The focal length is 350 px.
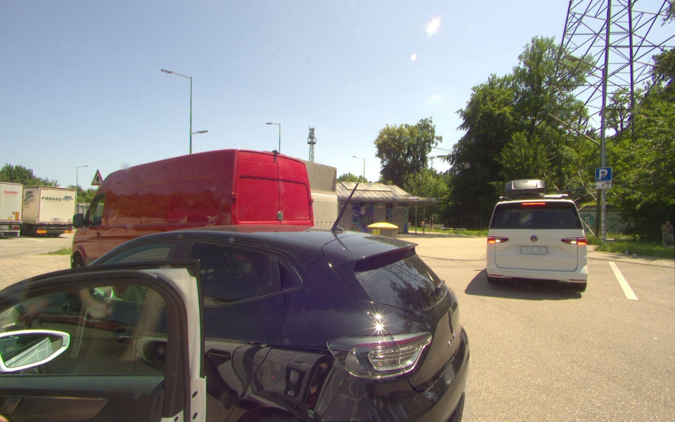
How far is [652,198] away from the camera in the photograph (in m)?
15.1

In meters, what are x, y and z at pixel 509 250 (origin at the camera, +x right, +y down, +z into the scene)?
(3.58, 0.66, 7.18)

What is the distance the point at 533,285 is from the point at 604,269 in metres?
4.42

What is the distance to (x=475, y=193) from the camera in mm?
51288

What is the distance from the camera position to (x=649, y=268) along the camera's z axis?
10.7 m

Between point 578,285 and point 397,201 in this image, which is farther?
point 397,201

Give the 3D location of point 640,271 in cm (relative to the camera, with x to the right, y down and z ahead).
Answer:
(880, 150, 1003)

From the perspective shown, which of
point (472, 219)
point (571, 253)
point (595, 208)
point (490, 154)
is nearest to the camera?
point (571, 253)

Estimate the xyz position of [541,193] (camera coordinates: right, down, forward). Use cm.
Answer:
(437, -48, 741)

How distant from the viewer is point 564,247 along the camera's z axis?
21.9ft

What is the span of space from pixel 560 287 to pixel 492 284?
4.53 feet

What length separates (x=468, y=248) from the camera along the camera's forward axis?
692 inches

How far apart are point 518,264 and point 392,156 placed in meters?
57.7

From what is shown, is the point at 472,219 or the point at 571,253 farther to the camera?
the point at 472,219

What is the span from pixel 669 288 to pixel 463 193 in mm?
46643

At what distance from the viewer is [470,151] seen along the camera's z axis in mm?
48625

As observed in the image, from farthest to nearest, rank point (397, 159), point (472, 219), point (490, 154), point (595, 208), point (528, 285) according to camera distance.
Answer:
point (397, 159) → point (472, 219) → point (490, 154) → point (595, 208) → point (528, 285)

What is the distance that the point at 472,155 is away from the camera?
49619mm

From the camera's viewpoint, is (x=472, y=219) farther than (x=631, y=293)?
Yes

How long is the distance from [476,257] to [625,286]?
6045mm

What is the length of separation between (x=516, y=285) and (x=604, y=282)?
2.21 m

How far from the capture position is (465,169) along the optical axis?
53.4 metres

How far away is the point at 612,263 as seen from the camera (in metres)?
11.6
